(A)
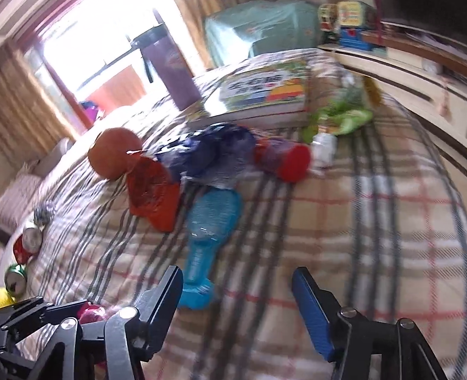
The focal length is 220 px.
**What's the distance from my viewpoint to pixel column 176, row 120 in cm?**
36.3 cm

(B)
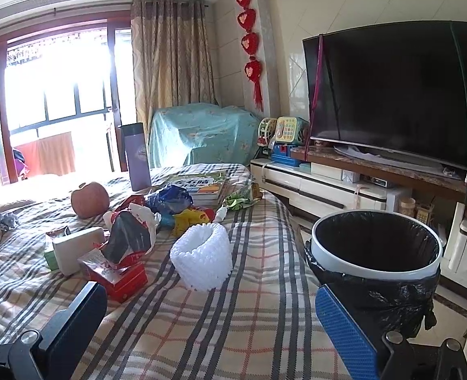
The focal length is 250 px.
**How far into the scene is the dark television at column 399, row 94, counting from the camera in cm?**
101.5 cm

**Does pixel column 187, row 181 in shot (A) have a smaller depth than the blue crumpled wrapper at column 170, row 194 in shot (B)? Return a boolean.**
true

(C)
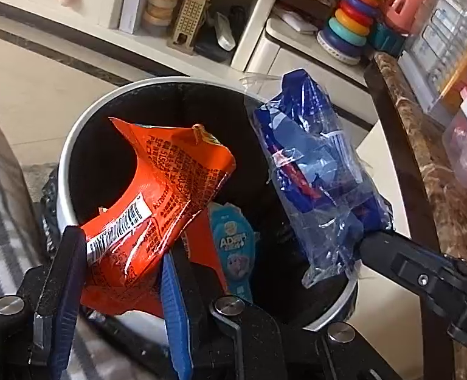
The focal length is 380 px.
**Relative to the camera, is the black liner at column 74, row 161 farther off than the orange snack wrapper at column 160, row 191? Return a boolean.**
true

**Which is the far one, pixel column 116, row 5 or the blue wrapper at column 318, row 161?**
pixel column 116, row 5

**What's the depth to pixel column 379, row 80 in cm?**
70.6 cm

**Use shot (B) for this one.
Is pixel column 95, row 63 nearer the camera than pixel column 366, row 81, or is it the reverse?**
pixel column 366, row 81

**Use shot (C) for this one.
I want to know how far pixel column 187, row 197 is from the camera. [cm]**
10.7 cm

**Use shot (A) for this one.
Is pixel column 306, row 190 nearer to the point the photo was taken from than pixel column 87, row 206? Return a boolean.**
true

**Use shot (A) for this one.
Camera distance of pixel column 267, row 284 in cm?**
11.8 cm

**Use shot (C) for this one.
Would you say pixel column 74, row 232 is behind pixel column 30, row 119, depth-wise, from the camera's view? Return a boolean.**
false

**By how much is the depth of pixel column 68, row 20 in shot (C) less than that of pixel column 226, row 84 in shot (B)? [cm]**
175.3 cm

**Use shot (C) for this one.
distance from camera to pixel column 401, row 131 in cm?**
59.2 cm

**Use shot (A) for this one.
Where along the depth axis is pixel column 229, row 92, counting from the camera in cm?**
31.1 cm

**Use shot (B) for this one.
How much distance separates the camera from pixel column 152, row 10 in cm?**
214.3 cm

